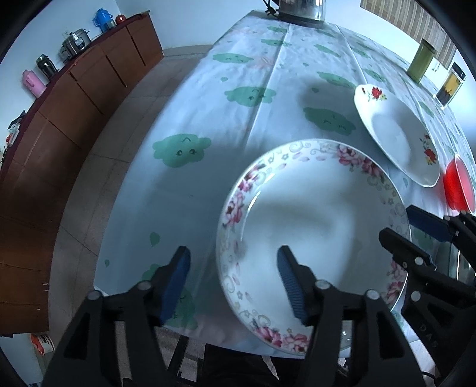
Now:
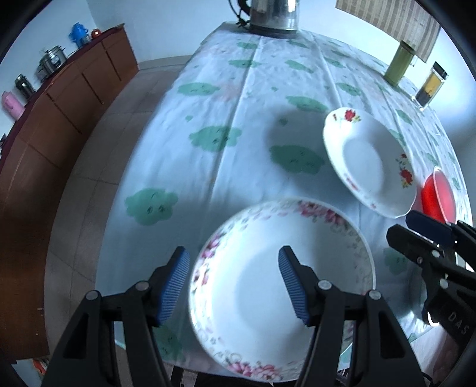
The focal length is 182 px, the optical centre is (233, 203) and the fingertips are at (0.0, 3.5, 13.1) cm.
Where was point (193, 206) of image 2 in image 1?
[227, 150]
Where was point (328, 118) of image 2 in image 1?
[357, 90]
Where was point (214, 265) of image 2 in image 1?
[250, 201]
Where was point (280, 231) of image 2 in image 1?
[319, 176]
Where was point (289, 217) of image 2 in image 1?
[328, 162]
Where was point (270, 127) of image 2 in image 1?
[303, 92]
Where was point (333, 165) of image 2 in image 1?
[365, 126]
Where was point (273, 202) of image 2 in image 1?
[313, 142]
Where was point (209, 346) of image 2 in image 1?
[235, 299]
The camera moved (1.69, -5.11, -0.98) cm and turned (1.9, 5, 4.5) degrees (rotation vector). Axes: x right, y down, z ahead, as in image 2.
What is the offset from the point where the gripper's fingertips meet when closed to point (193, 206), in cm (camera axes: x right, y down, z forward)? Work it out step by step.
In image 1: (227, 150)
Lens distortion: small
With the camera's turn undone = (227, 150) rotated by (-1.9, -5, -4.5) degrees = (207, 157)
Parallax in y = 157 - 206 = -49 px
Pixels from centre = 157 - 203 = -46 px
Depth = (focal length · move down - pixels from centre · move ahead) / parallax = (182 · (-5.11) - (-46) · (-0.98)) / (-49) = (-930.02 - 45.08) / (-49) = -975.1 / (-49) = 19.9 cm
Right of the camera = (x - centre x) · depth / focal length = (193 - 233) · 19.9 / 182 = -4.4 cm
Down from the camera = (y - centre y) · depth / focal length = (206 - 203) · 19.9 / 182 = 0.3 cm
From the fingertips = (right, down, depth) - fingertips = (-4.4, 0.3, 19.9) - (0.0, 3.5, 13.1) = (-4.4, -3.2, 6.8) cm
Between the fingers? no
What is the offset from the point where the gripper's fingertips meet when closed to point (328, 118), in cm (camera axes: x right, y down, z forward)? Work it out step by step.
In image 1: (357, 90)
Lens distortion: too large to triangulate
Depth ≈ 19.9 cm
Right of the camera ≈ 12.7 cm
Down from the camera ≈ -11.2 cm
From the fingertips = (right, down, depth) - fingertips = (12.7, -11.2, 19.9) - (0.0, 3.5, 13.1) = (12.7, -14.7, 6.8) cm
Between the fingers? no
